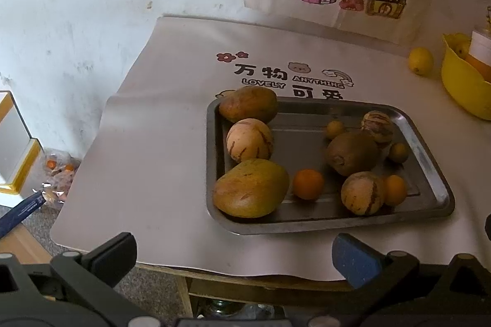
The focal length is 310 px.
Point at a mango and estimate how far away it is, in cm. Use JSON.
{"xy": [250, 189], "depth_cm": 27.1}
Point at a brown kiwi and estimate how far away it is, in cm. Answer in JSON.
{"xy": [353, 153], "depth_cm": 31.7}
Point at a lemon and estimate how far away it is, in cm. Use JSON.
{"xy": [420, 61], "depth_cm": 51.5}
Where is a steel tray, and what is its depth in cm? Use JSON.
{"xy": [432, 173], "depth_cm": 34.9}
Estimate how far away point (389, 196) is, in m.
0.304
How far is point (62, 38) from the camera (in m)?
0.642
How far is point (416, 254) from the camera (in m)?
0.283
